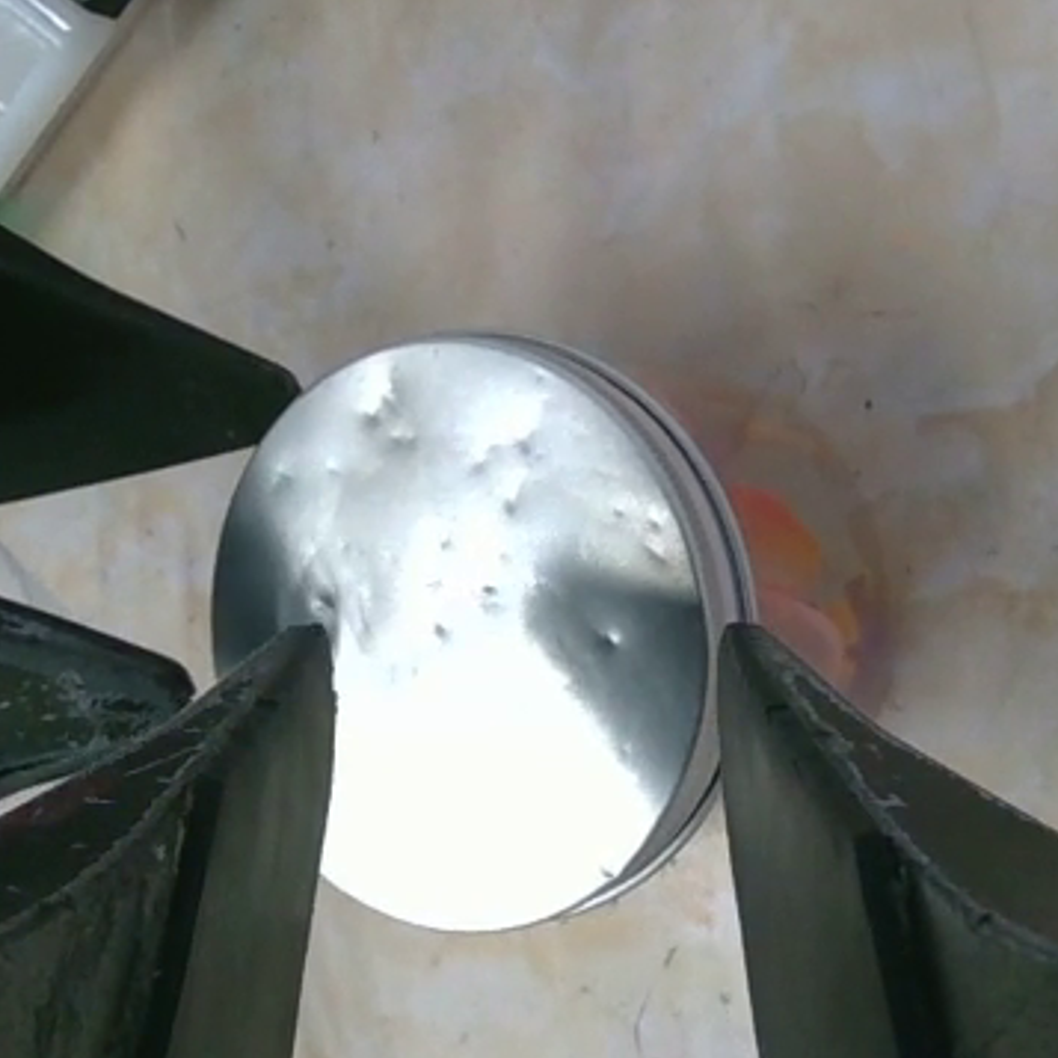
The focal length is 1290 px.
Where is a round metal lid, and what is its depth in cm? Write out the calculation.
Position in the image: (478, 511)
Endpoints: (359, 361), (626, 887)
Span in the image = √((626 − 359)² + (887 − 361)²) = 590 px
Physical span ≈ 8.1 cm
Distance = focal length × physical span / span in the image = 1290 × 8.1 / 590 = 17.7 cm
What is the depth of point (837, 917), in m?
0.086
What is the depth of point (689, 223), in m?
0.236
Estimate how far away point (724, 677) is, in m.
0.139
